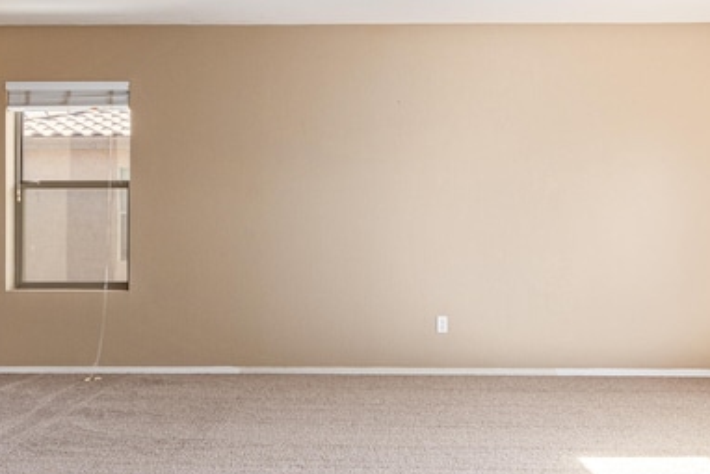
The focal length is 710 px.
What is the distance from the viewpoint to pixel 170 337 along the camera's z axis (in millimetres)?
5027

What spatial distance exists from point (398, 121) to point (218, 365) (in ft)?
6.93

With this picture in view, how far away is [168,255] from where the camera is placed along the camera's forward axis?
5009mm

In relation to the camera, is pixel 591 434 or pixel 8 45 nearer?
pixel 591 434

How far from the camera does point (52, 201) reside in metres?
5.22

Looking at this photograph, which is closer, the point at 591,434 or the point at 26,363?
the point at 591,434

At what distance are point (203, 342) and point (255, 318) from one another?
0.40 m

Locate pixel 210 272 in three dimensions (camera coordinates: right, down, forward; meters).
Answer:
(-1.00, 0.24, 5.00)

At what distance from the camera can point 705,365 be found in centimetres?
490

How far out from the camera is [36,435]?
358 centimetres

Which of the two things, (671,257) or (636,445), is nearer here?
(636,445)

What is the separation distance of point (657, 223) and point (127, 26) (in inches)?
155

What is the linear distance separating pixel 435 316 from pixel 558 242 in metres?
0.99

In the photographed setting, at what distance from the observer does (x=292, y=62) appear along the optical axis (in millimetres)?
4974

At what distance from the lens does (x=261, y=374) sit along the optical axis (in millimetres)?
4948

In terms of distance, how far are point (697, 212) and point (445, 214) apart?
174 cm

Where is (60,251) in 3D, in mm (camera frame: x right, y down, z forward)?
(-2143, 106, 5223)

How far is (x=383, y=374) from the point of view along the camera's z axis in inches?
194

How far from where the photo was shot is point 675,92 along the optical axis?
191 inches

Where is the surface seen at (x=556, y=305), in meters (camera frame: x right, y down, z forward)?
(1.40, 0.47, 4.93)

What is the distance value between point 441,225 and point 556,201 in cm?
81
